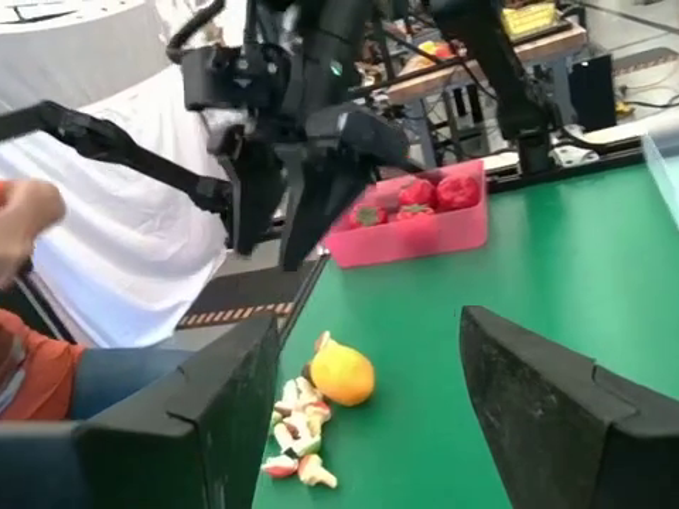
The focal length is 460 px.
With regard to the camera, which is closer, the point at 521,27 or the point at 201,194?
the point at 201,194

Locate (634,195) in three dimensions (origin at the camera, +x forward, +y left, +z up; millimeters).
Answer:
(666, -411, 82)

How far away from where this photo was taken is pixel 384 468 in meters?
0.414

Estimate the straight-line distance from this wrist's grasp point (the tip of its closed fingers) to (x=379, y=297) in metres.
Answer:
0.548

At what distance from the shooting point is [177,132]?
3.121 metres

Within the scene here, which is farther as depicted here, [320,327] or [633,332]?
[320,327]

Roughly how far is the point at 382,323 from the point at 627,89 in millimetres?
4243

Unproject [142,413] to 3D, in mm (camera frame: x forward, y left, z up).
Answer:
(60, 26, -21)

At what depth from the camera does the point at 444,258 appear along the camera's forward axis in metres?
0.688

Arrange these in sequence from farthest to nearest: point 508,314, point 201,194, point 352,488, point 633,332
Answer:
point 201,194, point 508,314, point 633,332, point 352,488

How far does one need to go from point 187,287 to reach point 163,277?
19.5cm

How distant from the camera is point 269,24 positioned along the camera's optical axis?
0.286 metres

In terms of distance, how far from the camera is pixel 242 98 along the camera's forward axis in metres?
0.270

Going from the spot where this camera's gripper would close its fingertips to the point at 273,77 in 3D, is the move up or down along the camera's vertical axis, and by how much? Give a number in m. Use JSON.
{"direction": "up", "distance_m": 0.124}

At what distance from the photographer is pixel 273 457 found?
45.9 cm

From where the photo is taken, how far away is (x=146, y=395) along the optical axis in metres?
0.065

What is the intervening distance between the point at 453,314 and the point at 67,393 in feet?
2.282

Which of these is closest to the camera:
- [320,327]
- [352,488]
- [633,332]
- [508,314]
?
[352,488]

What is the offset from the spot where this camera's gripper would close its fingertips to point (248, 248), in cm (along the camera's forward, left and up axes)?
(24.1, 7.5, 2.3)

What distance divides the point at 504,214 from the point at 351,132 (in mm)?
555

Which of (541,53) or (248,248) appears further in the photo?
(541,53)

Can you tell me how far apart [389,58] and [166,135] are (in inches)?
60.73

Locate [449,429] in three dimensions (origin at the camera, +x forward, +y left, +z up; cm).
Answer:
(42.8, -10.0, -16.0)

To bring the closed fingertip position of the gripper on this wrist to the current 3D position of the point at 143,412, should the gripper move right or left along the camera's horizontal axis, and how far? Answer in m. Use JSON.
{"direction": "left", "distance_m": 0.031}

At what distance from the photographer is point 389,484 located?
40.0 cm

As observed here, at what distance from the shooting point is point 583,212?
0.668 m

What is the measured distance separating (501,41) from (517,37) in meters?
1.891
